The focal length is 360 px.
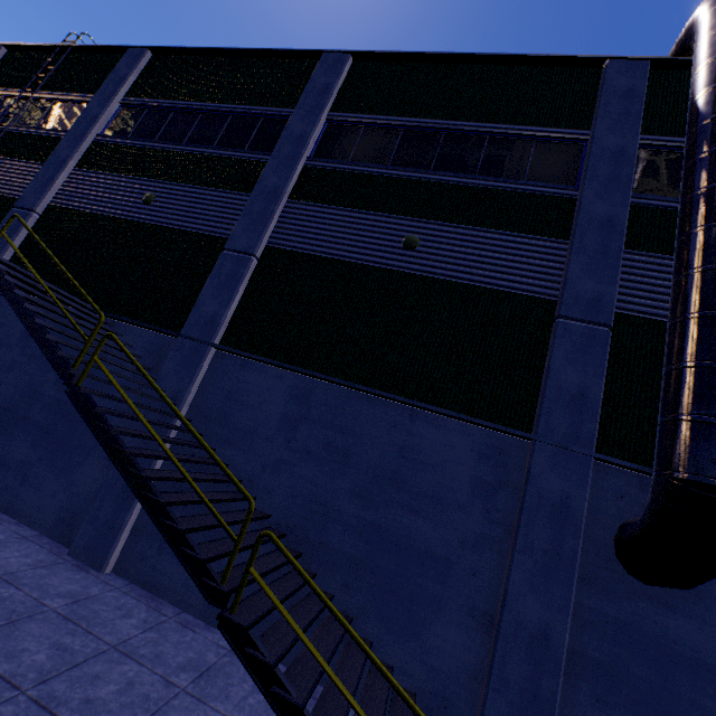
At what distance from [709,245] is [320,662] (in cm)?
815

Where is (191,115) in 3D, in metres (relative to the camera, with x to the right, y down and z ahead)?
(-5.50, -8.02, 11.86)

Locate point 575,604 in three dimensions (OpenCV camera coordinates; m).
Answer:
(3.45, 3.92, 5.68)

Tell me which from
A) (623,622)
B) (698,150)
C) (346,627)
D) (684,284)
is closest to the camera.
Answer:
(346,627)

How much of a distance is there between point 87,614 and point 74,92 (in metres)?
17.2

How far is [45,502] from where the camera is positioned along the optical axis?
311 inches

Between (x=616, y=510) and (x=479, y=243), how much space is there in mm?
5844

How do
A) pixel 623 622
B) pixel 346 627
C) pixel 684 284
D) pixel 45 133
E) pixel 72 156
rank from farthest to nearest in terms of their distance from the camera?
pixel 45 133 > pixel 72 156 > pixel 684 284 > pixel 623 622 > pixel 346 627

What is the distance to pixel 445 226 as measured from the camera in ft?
27.9

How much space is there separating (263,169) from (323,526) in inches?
364

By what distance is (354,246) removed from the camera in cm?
877

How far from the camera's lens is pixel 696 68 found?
746cm

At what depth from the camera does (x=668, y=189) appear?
7.96 m

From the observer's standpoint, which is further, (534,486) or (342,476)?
(342,476)

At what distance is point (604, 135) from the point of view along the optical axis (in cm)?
834

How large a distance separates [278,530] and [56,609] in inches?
135

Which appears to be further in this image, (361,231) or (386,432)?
(361,231)

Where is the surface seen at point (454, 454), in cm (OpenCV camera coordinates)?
(183, 183, 675)

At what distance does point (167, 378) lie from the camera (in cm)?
818

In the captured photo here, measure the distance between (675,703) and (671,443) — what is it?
12.1ft

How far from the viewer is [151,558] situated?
7.08 metres

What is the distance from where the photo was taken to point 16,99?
13539 mm
